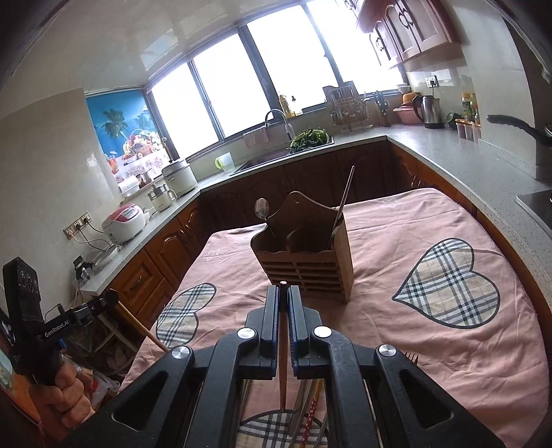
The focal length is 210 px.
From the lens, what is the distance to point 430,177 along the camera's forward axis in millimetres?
640

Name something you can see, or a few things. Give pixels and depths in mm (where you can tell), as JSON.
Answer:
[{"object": "wooden caddy", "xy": [306, 261], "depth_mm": 323}, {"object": "chopstick", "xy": [283, 348]}]

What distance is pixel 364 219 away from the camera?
0.530m

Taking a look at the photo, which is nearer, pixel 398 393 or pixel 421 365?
pixel 398 393

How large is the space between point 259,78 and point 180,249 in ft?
5.603

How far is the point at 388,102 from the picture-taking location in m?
1.294

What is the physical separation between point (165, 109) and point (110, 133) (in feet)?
2.680

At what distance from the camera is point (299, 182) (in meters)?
1.402

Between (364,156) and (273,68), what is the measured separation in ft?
4.320

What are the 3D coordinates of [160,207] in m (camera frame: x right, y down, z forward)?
(-0.949, -0.232, 1.487)

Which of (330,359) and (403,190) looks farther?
(403,190)

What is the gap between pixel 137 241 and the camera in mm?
1064

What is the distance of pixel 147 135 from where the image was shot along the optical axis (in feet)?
6.025

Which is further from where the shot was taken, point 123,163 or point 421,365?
point 123,163

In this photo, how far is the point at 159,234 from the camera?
116.8 centimetres

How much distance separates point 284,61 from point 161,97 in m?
1.496

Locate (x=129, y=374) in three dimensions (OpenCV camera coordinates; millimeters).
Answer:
(-351, 320, 317)

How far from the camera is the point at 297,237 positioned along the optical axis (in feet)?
1.095
